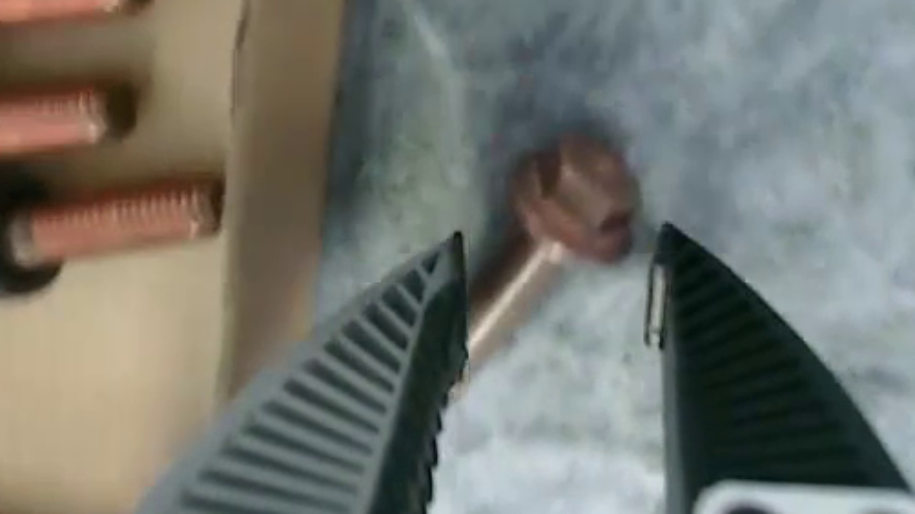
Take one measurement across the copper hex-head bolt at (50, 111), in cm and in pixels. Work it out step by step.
Real size ≈ 1.0 cm
Edges: (47, 88), (56, 151)
Apparent size = √((56 - 47)² + (151 - 88)²) = 64 px
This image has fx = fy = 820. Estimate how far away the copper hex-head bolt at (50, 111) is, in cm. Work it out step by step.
Distance = focal length · real size / apparent size = 820 · 1.0 / 64 = 12.8 cm
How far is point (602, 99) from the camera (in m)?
0.121
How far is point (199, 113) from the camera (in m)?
0.135
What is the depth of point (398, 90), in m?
0.122
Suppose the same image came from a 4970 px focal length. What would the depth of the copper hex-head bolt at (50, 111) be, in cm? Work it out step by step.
Distance = focal length · real size / apparent size = 4970 · 1.0 / 64 = 77.7 cm
